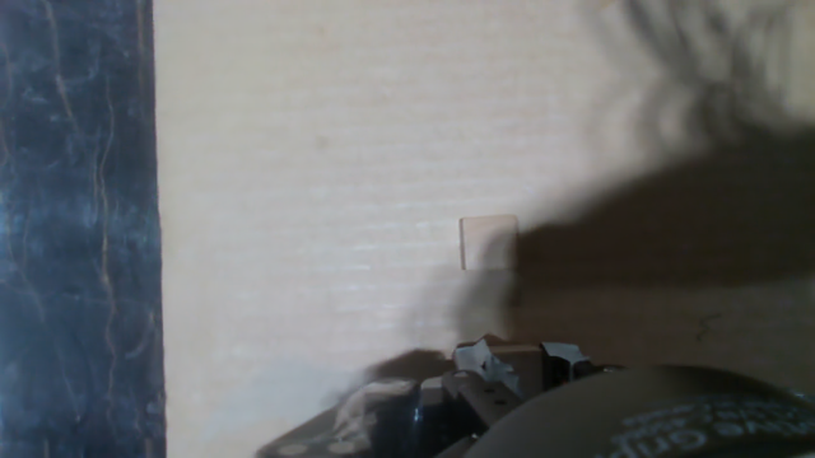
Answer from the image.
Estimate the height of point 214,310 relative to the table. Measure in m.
It's 0.000 m up.
